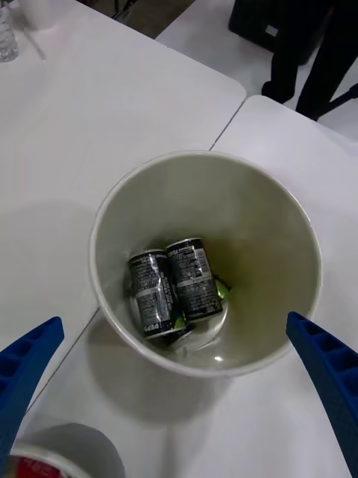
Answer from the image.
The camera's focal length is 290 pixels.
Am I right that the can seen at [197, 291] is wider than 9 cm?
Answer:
No.
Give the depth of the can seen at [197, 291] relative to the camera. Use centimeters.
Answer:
Approximately 33.8 cm.
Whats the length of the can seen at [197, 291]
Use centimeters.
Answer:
Approximately 9.5 cm.
